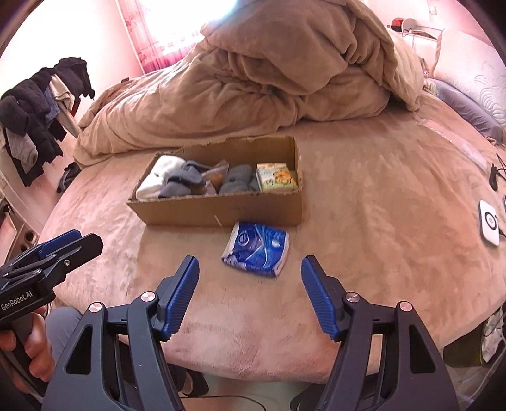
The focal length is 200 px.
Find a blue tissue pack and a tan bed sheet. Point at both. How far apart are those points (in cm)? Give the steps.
Blue tissue pack: at (257, 248), depth ≈ 22.0 cm
Tan bed sheet: at (392, 196), depth ≈ 24.3 cm
Difference across the image ≈ 22.2 cm
Depth difference = 24.3 - 22.0 = 2.3 cm
Straight-line distance = sqrt(difference across the image^2 + depth difference^2) = sqrt(22.2^2 + 2.3^2) = 22.3 cm
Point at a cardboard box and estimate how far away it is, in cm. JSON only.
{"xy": [278, 209], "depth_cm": 22.5}
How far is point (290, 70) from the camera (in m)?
0.300
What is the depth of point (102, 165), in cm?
57.3
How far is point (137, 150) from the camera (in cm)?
53.7
